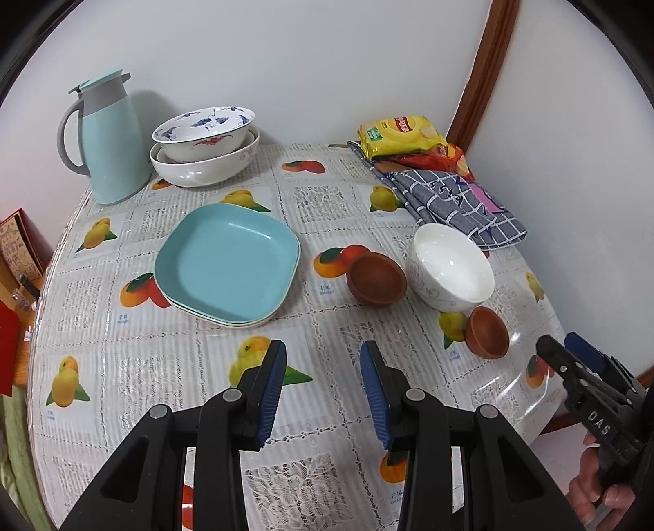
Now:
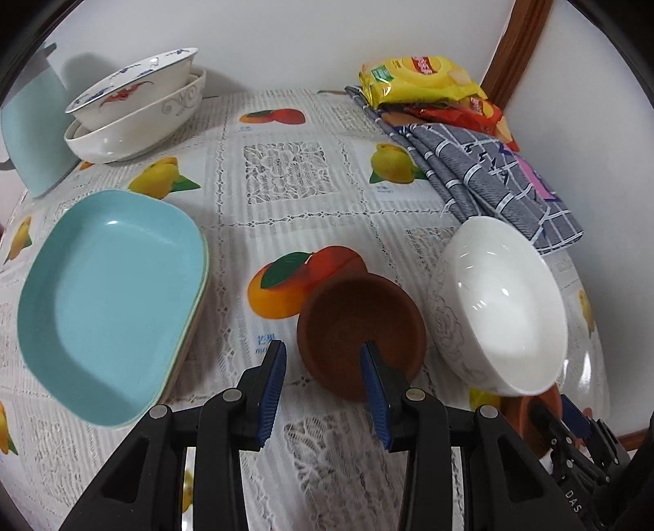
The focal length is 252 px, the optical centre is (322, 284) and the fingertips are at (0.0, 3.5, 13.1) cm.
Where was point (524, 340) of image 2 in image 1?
[467, 288]
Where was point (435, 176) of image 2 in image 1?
[410, 205]
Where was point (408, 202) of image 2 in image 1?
[393, 221]
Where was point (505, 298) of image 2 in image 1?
[453, 267]
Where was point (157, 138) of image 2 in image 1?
[230, 175]
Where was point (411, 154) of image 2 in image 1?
[395, 192]
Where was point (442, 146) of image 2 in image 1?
[413, 186]
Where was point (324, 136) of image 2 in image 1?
[340, 182]
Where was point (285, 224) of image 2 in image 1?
[326, 233]
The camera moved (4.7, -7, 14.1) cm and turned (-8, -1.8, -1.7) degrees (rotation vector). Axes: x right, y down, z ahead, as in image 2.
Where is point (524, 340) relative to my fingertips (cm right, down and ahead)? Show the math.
Match in image 1: (467, 288)
Lens distortion: too large to triangulate
Estimated depth ≈ 14.9 cm
Right of the camera ≈ 16.0 cm
Down from the camera ≈ 4.4 cm
Offset = (right, down, depth) - fingertips = (16.0, 4.4, 14.9) - (0.0, 3.5, 13.1) = (16.0, 0.9, 1.8) cm
If I closed now, would that point be between the fingertips? no
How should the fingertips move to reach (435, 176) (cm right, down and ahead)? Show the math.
Match in image 1: (410, 205)
Lens distortion: too large to triangulate
Estimated depth ≈ 23.0 cm
Right of the camera ≈ 12.0 cm
Down from the camera ≈ -11.5 cm
Offset = (right, down, depth) - fingertips = (12.0, -11.5, 23.0) - (0.0, 3.5, 13.1) = (12.0, -15.0, 9.9) cm
If I closed now, would that point be between the fingertips? no
